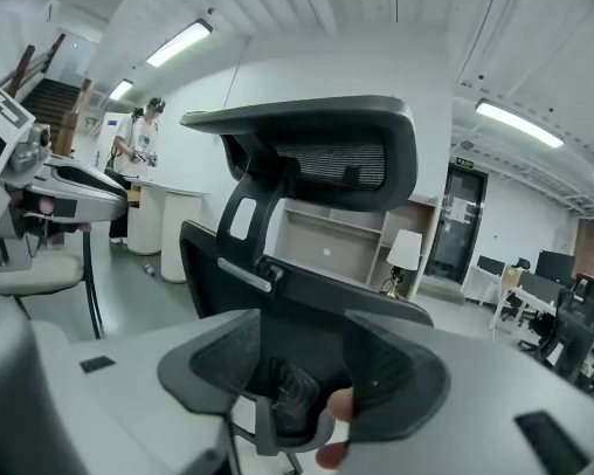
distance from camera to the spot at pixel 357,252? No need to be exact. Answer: 1.1 m
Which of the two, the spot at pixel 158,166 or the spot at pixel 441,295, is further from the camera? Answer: The spot at pixel 441,295
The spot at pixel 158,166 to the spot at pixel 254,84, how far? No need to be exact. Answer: 1.7 m
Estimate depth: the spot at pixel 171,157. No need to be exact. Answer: 1.8 m
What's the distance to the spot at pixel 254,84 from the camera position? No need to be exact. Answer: 1.3 m
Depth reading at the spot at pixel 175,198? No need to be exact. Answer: 1.1 m
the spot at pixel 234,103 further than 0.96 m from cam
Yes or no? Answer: Yes
